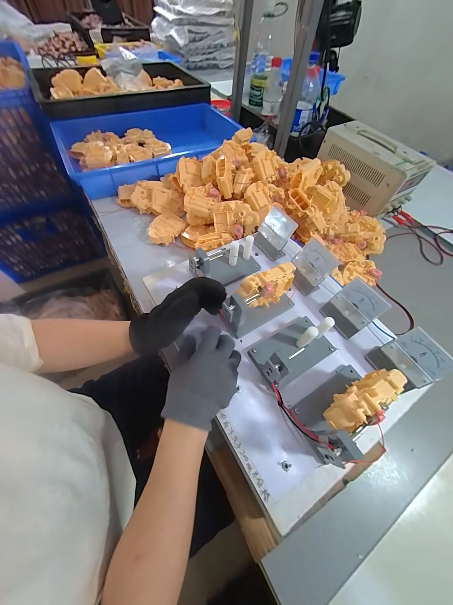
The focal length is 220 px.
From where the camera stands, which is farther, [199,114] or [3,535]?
[199,114]

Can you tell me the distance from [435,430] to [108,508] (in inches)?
21.22

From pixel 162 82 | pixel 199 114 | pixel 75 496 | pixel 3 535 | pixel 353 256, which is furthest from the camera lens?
pixel 162 82

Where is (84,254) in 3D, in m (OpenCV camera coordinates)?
(-0.932, -0.315, 1.425)

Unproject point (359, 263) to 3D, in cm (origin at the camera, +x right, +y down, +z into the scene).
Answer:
(31.0, -9.1, 50.6)

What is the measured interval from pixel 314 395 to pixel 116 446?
326mm

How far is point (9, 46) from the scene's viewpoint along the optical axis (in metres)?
1.186

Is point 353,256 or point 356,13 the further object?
point 356,13

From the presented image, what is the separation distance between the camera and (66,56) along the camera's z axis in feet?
4.475

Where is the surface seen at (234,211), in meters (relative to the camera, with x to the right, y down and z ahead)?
(0.017, -0.189, 0.452)

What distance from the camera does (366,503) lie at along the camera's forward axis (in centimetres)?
32.9

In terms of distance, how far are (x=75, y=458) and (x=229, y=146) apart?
67.0 centimetres

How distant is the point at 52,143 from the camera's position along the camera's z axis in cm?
96.9

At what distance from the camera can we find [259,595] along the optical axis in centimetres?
61.2

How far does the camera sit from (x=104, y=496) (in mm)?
252

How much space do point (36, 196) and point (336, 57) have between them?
1.918 metres

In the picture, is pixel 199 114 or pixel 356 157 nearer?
pixel 356 157

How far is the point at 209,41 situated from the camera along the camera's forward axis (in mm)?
1380

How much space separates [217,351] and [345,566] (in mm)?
316

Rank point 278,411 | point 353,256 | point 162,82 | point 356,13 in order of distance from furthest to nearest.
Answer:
point 356,13 → point 162,82 → point 353,256 → point 278,411

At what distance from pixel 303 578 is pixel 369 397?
26.8 cm

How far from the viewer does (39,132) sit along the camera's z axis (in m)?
0.930

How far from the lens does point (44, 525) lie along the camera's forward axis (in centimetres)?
18.3
